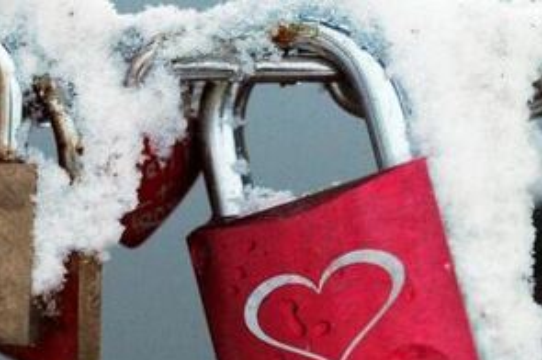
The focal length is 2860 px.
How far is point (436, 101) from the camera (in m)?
0.488
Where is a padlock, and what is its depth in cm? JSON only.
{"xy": [331, 289], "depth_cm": 47.9}
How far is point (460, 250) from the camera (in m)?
0.479
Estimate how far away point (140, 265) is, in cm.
68.9
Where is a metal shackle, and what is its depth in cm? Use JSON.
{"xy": [355, 76], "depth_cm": 48.5}
